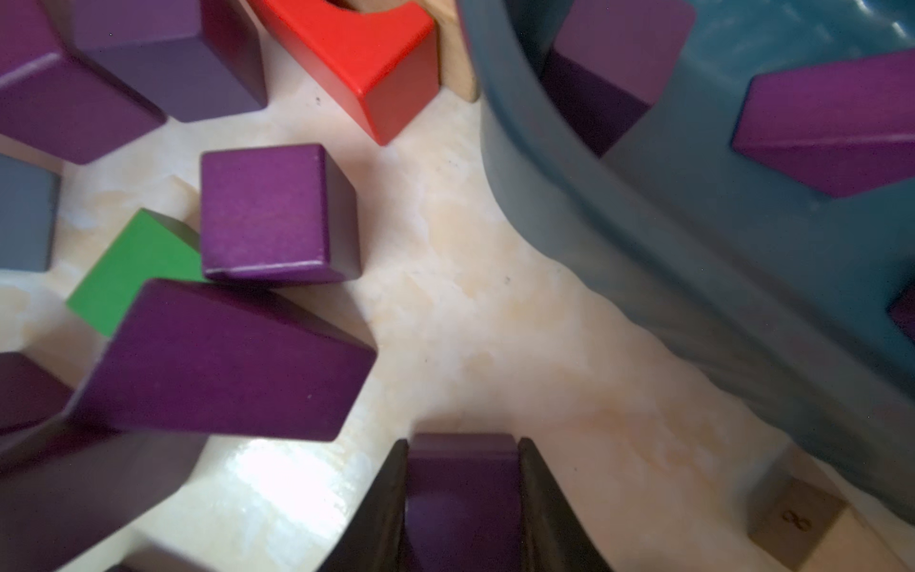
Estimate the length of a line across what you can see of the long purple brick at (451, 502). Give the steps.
Real span ≈ 2.9 cm
Edges: (406, 502), (521, 502)
Span in pixels = 521 - 406 = 115 px
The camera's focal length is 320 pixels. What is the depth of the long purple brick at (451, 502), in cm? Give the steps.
Distance from the camera = focal length · real span / span in pixels = 320 · 2.9 / 115 = 8.1 cm
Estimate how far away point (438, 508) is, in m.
0.080
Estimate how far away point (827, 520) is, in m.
0.091
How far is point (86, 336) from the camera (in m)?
0.097
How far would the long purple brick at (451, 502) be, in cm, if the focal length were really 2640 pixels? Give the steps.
Distance from the camera = focal length · real span / span in pixels = 2640 · 2.9 / 115 = 66.6 cm
